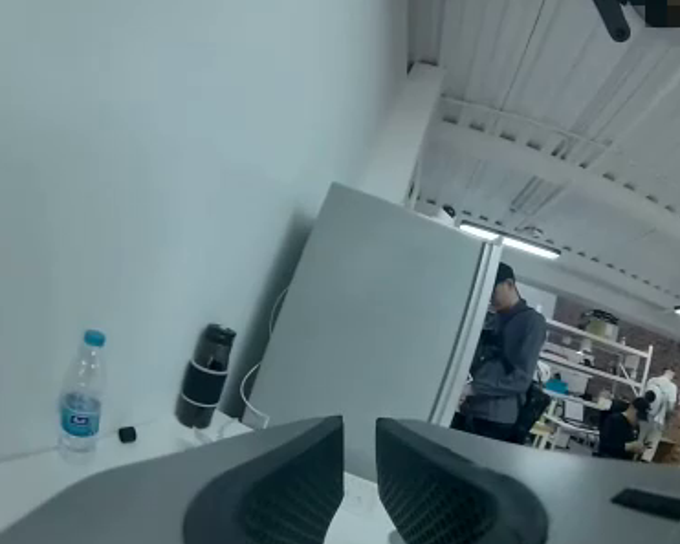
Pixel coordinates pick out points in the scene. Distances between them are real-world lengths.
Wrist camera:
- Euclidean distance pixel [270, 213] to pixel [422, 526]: 0.776 metres
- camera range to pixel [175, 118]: 0.397 metres
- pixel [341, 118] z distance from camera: 0.994 metres
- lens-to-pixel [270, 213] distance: 0.771 metres
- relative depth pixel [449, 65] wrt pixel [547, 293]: -1.656 metres
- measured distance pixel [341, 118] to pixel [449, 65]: 1.291 metres
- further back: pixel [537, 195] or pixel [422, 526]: pixel [537, 195]
